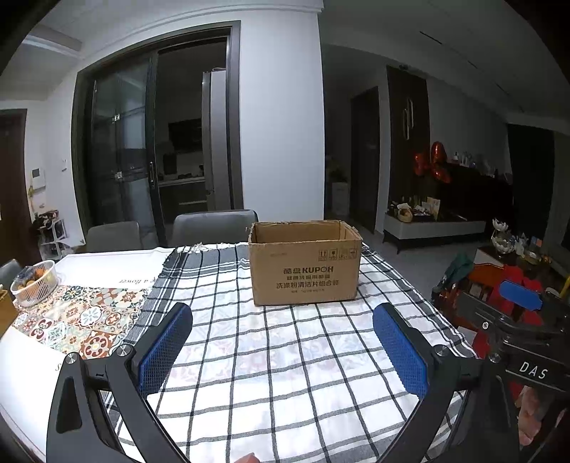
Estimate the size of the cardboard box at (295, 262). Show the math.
Physical size: about 22.7 cm
Edges: (250, 264), (359, 261)
Apparent size = sqrt((359 - 250)^2 + (264 - 261)^2) = 109 px
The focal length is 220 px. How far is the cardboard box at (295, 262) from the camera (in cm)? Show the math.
Distance from the camera = focal length * physical size / apparent size = 220 * 22.7 / 109 = 45.8 cm
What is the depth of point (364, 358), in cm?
32.7
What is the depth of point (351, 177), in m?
3.503
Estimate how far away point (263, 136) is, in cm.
137.6
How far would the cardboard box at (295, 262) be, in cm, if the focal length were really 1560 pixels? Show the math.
Distance from the camera = focal length * physical size / apparent size = 1560 * 22.7 / 109 = 324.9 cm
